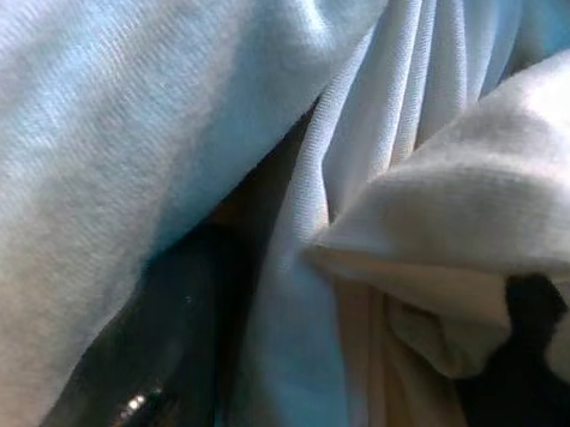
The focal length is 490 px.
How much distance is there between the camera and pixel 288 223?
75 millimetres

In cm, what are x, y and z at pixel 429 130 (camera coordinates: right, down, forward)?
(2.4, -1.4, 8.1)

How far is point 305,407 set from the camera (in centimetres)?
8.0

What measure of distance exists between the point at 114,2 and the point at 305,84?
0.026m

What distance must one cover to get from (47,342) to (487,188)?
2.22 inches

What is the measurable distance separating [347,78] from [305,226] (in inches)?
0.91

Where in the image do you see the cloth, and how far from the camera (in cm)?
[149,152], 6.1 cm

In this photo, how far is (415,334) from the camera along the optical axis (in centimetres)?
7.8

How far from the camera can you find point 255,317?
0.080m

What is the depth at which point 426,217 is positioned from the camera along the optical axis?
6.2cm

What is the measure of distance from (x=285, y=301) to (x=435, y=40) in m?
0.049

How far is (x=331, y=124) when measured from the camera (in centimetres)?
7.3

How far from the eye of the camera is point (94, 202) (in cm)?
6.1

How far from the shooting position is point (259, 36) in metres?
0.062

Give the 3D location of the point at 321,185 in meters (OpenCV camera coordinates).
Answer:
(0.006, -0.004, 0.075)
